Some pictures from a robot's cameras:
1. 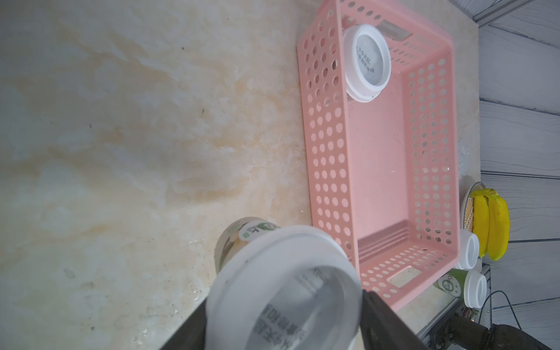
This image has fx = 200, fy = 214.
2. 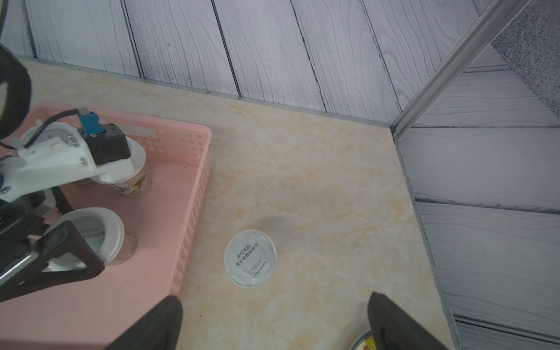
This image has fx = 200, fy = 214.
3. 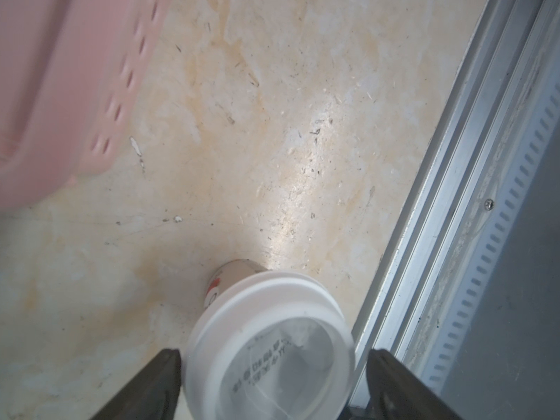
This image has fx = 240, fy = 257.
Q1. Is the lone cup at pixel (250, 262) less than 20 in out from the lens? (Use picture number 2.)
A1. yes

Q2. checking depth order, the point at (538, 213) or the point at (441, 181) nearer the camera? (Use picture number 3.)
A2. the point at (441, 181)

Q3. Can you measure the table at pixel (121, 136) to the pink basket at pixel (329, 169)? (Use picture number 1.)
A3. 7.7 in

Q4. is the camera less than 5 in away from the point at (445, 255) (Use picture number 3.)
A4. no

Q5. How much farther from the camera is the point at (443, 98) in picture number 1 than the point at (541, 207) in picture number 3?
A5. 2.2 in

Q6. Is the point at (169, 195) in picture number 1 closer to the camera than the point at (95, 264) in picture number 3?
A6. no

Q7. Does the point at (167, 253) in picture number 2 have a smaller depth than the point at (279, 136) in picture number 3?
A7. no

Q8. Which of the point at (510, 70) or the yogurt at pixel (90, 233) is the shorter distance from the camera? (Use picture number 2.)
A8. the yogurt at pixel (90, 233)

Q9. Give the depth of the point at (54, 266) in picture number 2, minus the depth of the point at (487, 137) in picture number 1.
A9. -16.7 in

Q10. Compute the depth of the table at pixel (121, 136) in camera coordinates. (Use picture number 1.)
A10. 6.4 in

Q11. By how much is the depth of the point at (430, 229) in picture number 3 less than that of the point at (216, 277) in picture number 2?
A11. 3.0 in

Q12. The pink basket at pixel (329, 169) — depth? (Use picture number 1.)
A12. 8.7 in

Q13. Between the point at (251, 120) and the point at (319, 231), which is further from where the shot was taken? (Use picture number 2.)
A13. the point at (251, 120)

